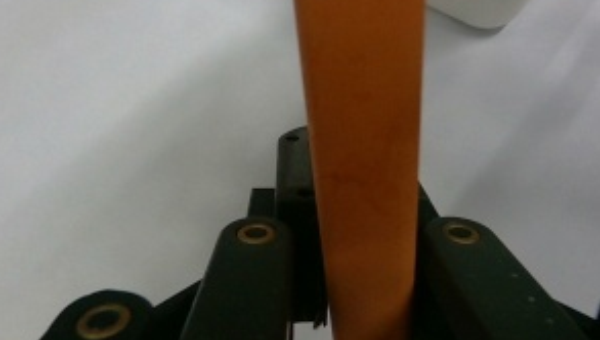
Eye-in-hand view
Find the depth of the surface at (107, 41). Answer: The surface at (107, 41) sits about 25 cm away.
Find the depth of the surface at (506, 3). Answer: The surface at (506, 3) sits about 22 cm away.
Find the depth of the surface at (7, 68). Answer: The surface at (7, 68) sits about 25 cm away.
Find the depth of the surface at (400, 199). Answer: The surface at (400, 199) sits about 6 cm away.
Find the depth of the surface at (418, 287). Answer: The surface at (418, 287) sits about 8 cm away.
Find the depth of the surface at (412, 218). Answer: The surface at (412, 218) sits about 7 cm away.
